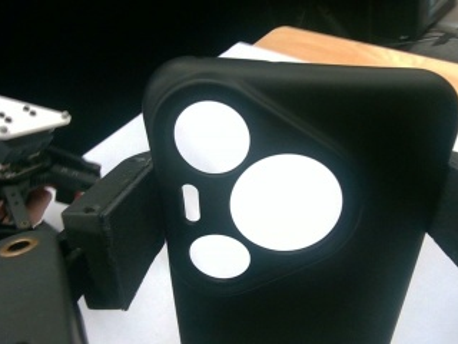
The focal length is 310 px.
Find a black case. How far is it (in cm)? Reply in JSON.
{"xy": [364, 118], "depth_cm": 7.6}
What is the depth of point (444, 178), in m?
0.083
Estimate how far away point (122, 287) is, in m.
0.072
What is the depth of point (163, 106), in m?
0.076
